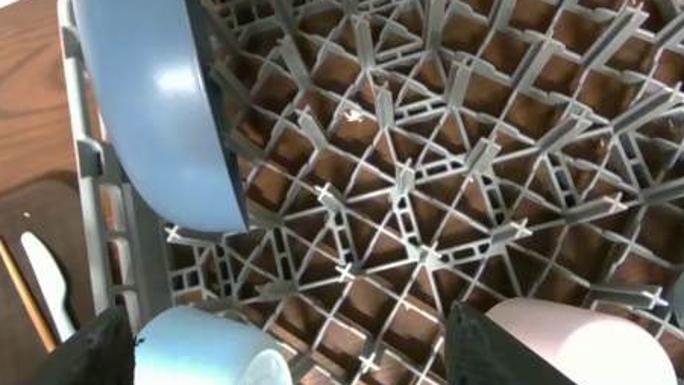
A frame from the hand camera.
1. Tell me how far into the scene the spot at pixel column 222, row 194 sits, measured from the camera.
21.1 cm
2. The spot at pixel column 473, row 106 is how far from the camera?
39.2 cm
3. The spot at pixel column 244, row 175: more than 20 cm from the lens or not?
Yep
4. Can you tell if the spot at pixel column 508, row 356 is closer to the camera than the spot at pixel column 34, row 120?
Yep
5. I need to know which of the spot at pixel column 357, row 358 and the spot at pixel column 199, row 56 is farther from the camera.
The spot at pixel column 357, row 358
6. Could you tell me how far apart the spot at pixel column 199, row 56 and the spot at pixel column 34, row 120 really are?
37.2 cm
